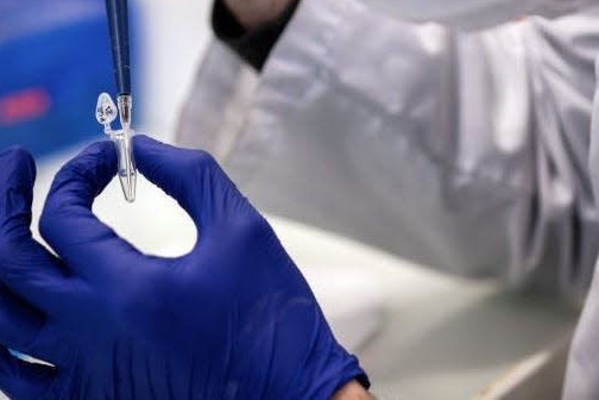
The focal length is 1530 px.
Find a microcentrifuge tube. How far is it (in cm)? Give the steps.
Pixel: (120, 138)
Opposite edges: (109, 95), (132, 201)
Size in pixels = sqrt((132 - 109)^2 + (201 - 95)^2) = 108 px
Actual size: about 4.0 cm
Depth = focal length * actual size / size in pixels = 1530 * 4.0 / 108 = 56.7 cm
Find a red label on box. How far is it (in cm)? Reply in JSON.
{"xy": [20, 106], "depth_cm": 82.1}
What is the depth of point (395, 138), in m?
0.647
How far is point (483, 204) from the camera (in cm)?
65.8
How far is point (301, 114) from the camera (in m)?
0.642
